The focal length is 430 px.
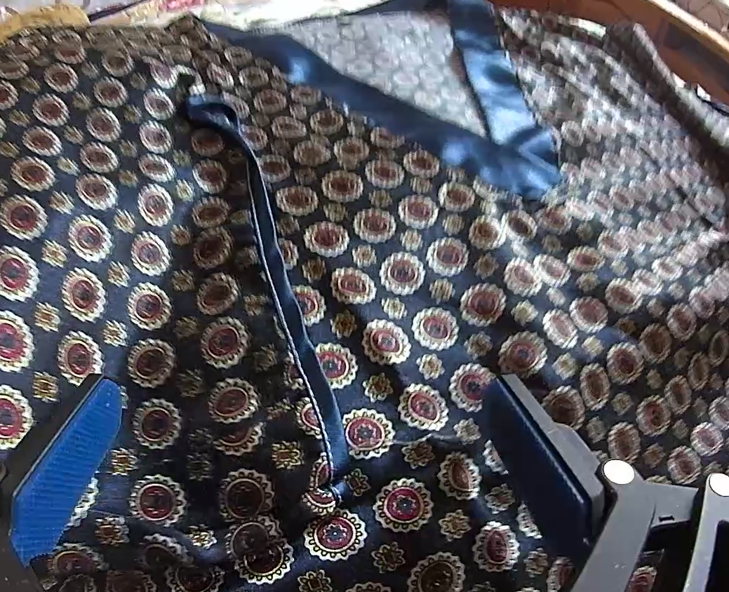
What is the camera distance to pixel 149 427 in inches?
4.09

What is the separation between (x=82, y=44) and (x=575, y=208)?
0.237 metres

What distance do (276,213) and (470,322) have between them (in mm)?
79

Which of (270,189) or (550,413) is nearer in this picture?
(550,413)

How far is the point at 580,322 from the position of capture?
140mm

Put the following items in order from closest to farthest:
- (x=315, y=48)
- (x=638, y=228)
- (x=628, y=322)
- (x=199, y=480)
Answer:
(x=199, y=480) < (x=628, y=322) < (x=638, y=228) < (x=315, y=48)

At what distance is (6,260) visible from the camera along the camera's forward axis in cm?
8.6

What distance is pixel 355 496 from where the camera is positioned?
10.5cm

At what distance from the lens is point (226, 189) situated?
0.154 meters

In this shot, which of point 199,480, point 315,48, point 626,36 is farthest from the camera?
point 626,36

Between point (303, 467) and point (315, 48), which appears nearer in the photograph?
point (303, 467)

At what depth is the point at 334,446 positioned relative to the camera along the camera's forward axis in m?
0.108

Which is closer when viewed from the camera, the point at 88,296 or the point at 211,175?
the point at 88,296

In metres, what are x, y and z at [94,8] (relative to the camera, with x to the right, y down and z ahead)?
(-1.072, -1.184, 1.231)

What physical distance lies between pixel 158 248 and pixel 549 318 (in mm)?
134

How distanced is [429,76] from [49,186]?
20.9 cm

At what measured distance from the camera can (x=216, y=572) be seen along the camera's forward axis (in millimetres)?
89

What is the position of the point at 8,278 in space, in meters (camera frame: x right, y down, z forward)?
(-0.092, -0.003, 0.086)

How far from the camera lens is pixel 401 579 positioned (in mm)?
92

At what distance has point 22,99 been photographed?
0.110 m

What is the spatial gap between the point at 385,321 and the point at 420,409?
30 mm

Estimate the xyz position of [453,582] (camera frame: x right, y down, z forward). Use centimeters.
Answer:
(2.5, 7.3, 9.2)

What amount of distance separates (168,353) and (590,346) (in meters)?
0.136
